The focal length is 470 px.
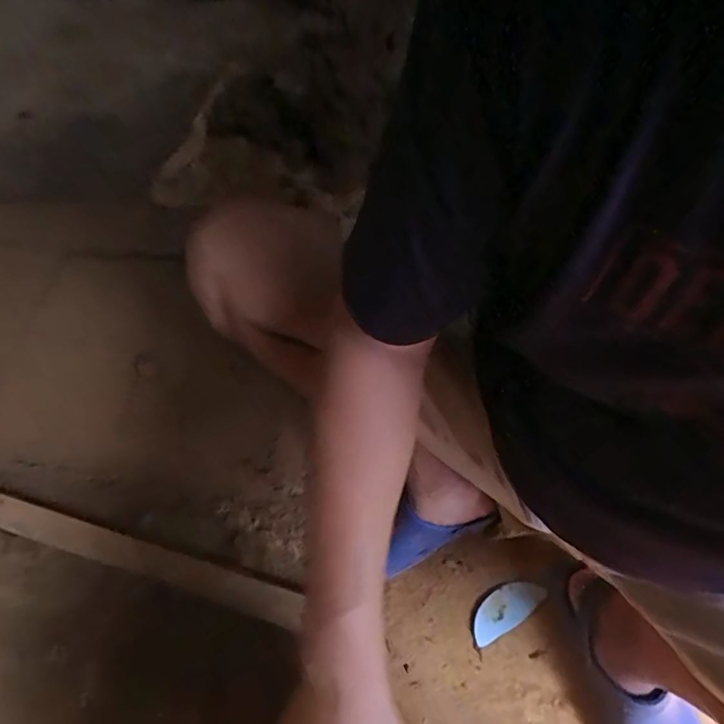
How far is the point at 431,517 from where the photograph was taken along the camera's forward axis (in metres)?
0.607

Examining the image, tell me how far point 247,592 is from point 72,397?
42.7 cm

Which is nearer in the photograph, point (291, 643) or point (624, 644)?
point (624, 644)

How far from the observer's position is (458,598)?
671 millimetres

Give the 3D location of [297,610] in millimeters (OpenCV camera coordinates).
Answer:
(-86, 331, 632)

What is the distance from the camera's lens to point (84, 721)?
60.5cm

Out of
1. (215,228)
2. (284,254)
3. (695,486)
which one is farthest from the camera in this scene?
(284,254)

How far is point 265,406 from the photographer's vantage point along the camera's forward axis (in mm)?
688

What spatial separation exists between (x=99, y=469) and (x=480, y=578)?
60.3 centimetres

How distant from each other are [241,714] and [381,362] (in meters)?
0.519

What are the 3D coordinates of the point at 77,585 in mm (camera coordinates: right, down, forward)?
(-398, 312, 662)

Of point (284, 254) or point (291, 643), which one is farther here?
point (291, 643)

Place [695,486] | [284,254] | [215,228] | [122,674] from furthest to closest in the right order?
[122,674] → [284,254] → [215,228] → [695,486]

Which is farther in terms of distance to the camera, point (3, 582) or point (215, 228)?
point (3, 582)

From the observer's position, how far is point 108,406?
733 millimetres

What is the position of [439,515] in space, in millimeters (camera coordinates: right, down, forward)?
(99, 197, 607)

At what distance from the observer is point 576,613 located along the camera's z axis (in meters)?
0.609

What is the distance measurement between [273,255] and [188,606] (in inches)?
19.49

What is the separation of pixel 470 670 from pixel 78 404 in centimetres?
69.1

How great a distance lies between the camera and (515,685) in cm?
62.6

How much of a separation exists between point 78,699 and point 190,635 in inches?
6.45

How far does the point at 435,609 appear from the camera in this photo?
2.175 ft

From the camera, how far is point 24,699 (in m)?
0.622
